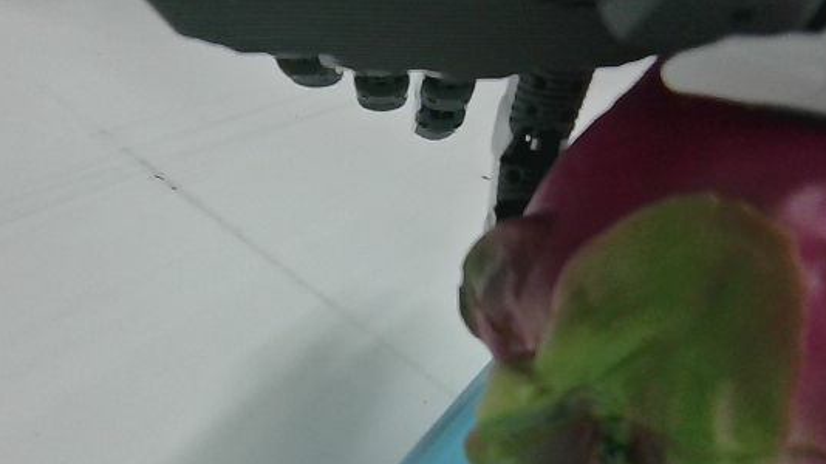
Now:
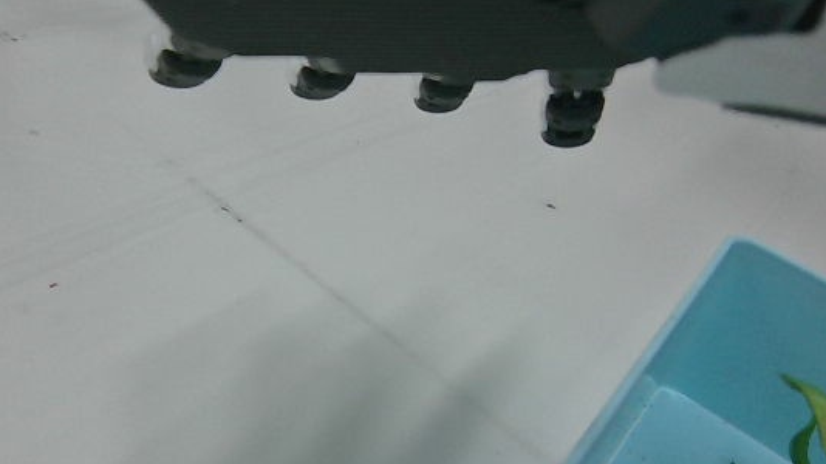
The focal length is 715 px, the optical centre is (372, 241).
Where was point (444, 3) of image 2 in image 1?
on the gripper
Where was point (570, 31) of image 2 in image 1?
on the gripper
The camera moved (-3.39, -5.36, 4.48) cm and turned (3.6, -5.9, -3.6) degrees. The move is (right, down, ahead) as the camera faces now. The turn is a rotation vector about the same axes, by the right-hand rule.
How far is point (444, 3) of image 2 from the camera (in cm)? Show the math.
Same point in image 1: it moves with the camera, so can't triangulate
Depth by eye ≈ 9.1 cm
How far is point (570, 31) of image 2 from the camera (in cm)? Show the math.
Same point in image 1: it moves with the camera, so can't triangulate
Depth by eye ≈ 9.5 cm
